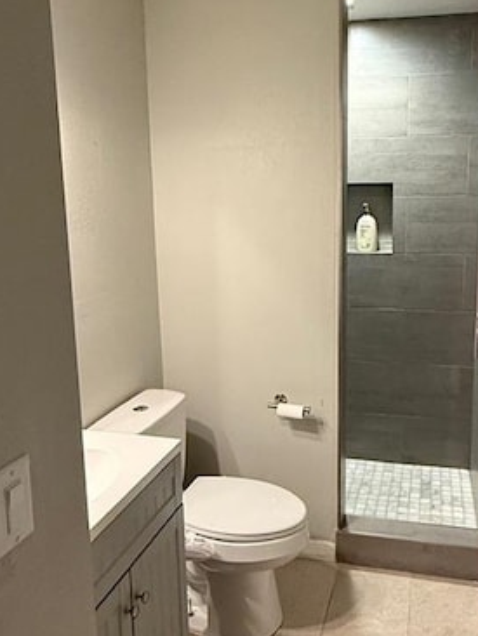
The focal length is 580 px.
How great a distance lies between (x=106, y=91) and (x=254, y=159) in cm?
58

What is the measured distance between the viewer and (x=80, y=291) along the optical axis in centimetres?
196

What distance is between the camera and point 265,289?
7.64ft

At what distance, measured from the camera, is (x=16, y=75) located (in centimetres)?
75

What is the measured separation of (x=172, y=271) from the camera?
2.45 meters

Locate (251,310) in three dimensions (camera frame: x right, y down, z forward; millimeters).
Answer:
(61, -42, 2368)

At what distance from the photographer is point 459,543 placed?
7.46 feet

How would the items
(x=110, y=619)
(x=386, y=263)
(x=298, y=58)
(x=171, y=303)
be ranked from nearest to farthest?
1. (x=110, y=619)
2. (x=298, y=58)
3. (x=171, y=303)
4. (x=386, y=263)

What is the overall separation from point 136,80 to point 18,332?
1716 mm

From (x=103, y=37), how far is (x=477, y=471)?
91.7 inches

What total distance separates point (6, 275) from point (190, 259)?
5.49 feet

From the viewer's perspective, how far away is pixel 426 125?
2.75 meters

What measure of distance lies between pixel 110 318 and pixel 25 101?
1414mm

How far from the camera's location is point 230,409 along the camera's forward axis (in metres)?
2.48

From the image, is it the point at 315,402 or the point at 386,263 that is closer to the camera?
the point at 315,402

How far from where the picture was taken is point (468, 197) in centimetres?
275

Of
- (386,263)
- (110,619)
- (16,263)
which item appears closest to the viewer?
(16,263)

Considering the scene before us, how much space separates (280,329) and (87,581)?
1461 millimetres

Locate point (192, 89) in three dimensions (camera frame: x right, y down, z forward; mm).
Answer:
(-173, -900, 2250)

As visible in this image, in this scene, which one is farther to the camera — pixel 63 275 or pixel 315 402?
pixel 315 402

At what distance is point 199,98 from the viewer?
7.38ft

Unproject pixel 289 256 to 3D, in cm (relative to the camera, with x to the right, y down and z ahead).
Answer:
(21, -25, 226)

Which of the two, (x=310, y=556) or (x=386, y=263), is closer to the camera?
(x=310, y=556)
